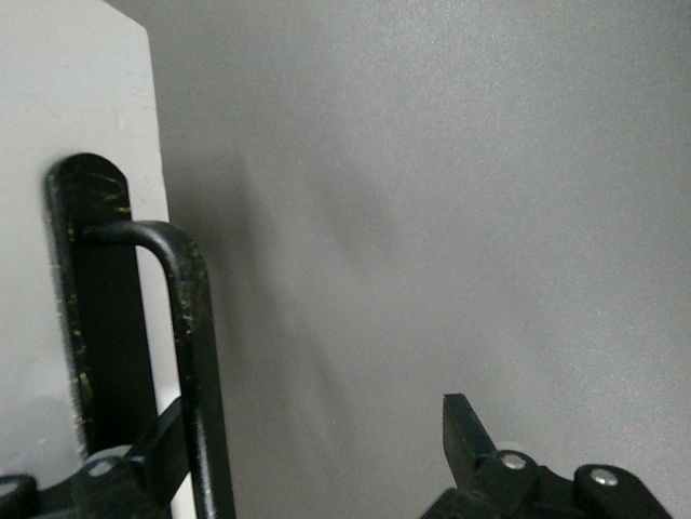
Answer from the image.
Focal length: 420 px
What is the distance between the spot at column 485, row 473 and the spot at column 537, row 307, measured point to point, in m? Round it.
0.17
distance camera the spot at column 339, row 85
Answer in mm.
261
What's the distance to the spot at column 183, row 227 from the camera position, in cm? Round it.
30
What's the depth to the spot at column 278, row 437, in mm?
303
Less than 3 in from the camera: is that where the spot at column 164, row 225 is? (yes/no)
No.
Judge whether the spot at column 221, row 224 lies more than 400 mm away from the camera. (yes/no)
No.
